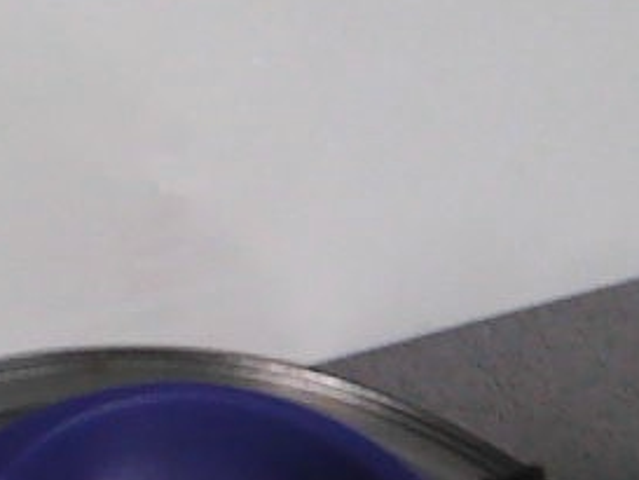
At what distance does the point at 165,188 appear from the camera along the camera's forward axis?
0.429 m

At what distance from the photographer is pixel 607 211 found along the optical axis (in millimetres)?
576

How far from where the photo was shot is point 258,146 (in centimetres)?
44.3

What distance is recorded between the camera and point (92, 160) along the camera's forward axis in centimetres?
40.6

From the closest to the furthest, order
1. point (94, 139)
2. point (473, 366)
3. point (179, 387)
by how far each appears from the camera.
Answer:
point (179, 387) → point (94, 139) → point (473, 366)

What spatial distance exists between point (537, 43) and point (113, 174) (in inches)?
7.55

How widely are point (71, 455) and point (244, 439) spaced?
0.019 metres

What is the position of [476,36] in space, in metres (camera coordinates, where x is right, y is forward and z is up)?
(0.062, 0.473, 0.082)

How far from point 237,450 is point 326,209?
0.355 meters

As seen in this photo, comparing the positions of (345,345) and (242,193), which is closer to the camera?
(242,193)

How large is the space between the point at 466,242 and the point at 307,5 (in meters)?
0.157

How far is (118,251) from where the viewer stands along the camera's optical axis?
0.432 meters

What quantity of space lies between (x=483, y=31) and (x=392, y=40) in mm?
44

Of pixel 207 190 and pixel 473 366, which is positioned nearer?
pixel 207 190

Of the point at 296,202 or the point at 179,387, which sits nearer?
the point at 179,387

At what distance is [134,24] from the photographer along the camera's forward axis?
0.389 m

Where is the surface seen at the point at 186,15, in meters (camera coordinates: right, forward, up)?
(-0.046, 0.398, 0.078)

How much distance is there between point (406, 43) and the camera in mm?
456

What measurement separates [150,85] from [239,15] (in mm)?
41

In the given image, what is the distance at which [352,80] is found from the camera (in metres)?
0.452

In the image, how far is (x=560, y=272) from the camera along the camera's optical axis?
58.2 cm

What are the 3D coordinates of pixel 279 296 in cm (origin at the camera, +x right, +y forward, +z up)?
(-1.7, 48.8, -2.4)

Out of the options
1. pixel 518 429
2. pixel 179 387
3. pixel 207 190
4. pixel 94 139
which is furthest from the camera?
pixel 518 429
